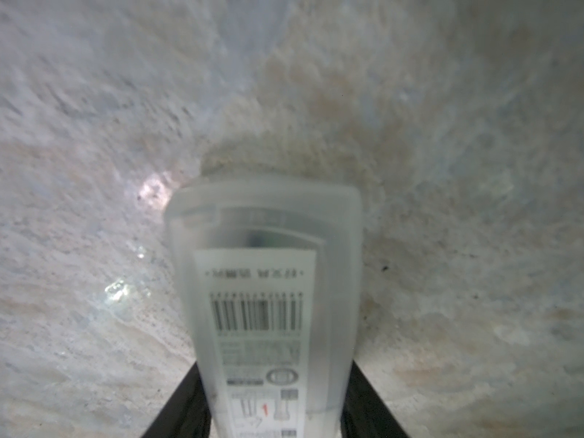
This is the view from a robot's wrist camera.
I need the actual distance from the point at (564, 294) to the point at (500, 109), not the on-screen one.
2.7 inches
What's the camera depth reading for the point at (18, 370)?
3.8 inches
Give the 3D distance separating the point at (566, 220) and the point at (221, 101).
3.8 inches
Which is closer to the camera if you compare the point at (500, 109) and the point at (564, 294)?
the point at (500, 109)
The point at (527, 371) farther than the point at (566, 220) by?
1.2 inches
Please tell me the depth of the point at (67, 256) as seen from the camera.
2.9 inches
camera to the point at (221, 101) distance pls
2.2 inches
